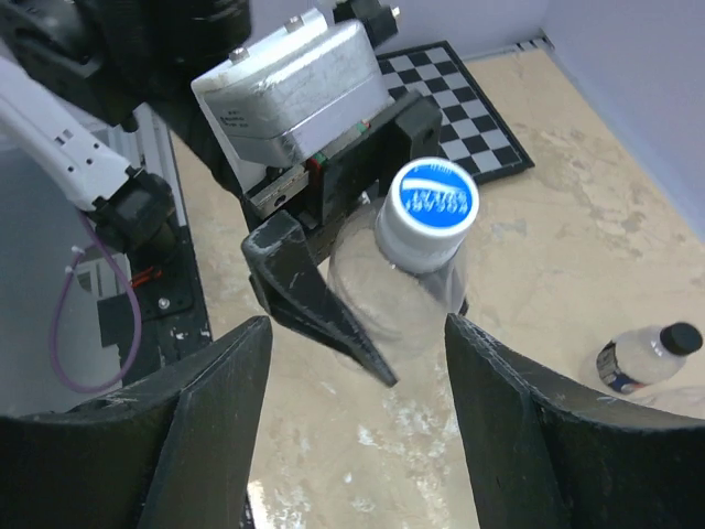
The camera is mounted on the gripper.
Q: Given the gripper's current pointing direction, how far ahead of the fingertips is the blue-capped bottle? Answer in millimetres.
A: about 24 mm
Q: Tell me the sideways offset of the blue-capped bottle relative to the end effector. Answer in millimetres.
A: 15 mm to the right
